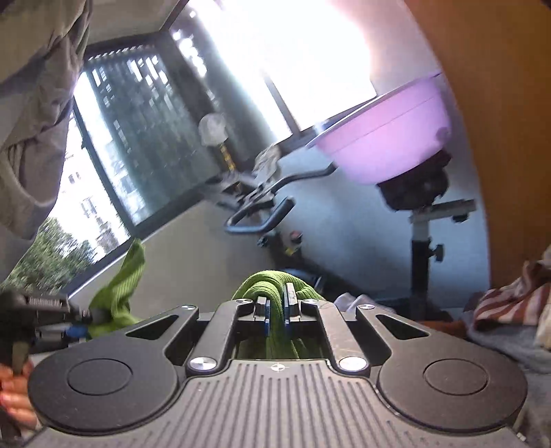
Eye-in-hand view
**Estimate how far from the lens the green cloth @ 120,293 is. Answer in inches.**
About 10 in.

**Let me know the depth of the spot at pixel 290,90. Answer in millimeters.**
About 1129 mm.

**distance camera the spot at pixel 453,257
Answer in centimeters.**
About 69 cm.

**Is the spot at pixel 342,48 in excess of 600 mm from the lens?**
Yes.

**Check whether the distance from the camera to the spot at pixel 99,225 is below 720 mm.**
No.

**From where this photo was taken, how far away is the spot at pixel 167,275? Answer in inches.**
About 42 in.

